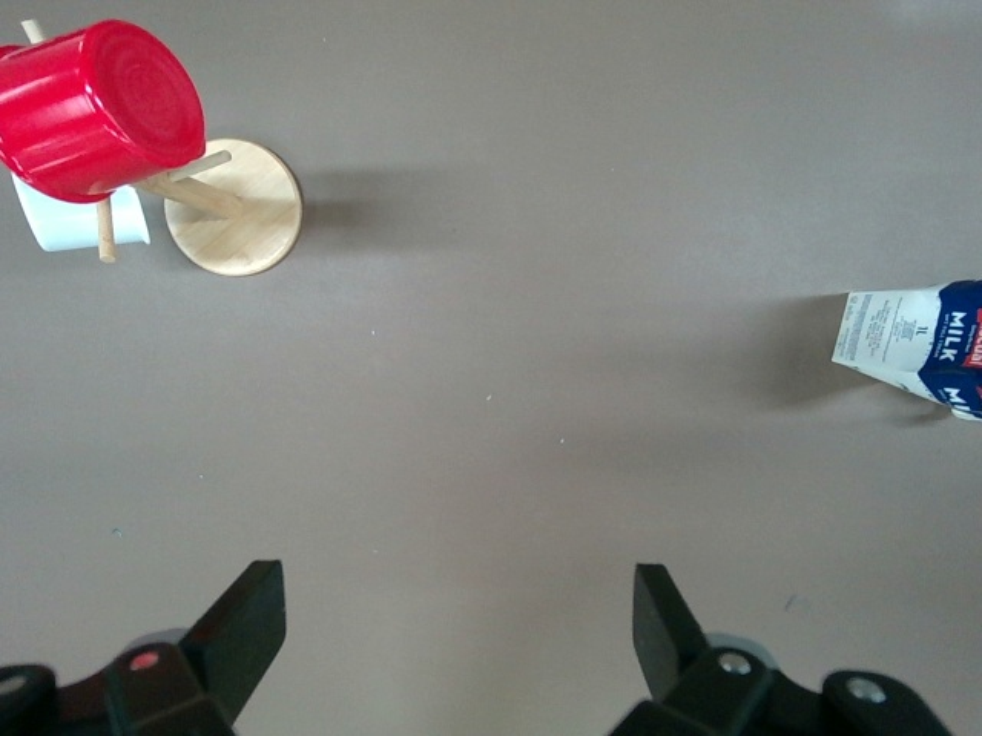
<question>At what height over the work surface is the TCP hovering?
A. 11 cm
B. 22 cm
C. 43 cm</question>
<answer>C.</answer>
